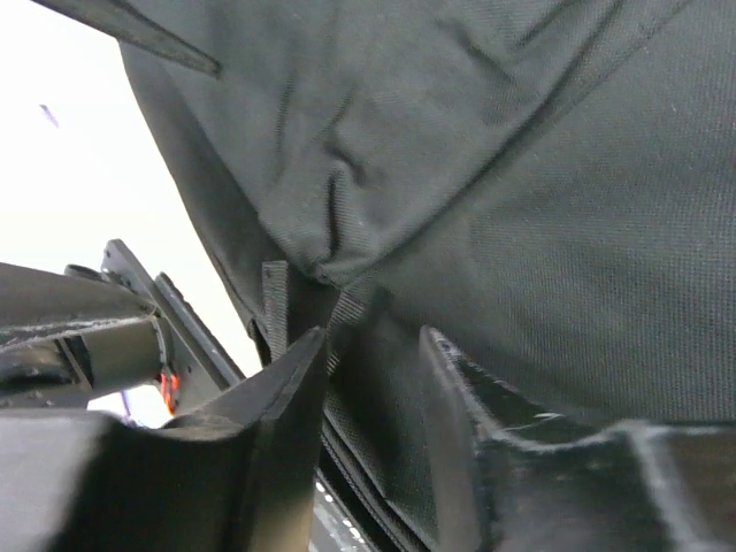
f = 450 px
Would you say pixel [328, 174] is behind pixel [556, 227], depth-wise, from the camera's view? True or false?
true
How much distance separates the camera from pixel [441, 307]?
around 171 millimeters
Of pixel [510, 403] and pixel [576, 252], which is a longer way from the camera?
pixel [576, 252]
Based on this photo, what's the distance between pixel [328, 174] and pixel [556, 227]?
around 85 millimeters
Tell me how far into the scene pixel [158, 67] sits, measured from the camera.
around 225 millimeters
Depth estimate for pixel [390, 512], please.
around 147 millimeters
In three-dimensional space, how far apart are pixel [390, 512] and pixel [510, 403]?
around 84 millimeters
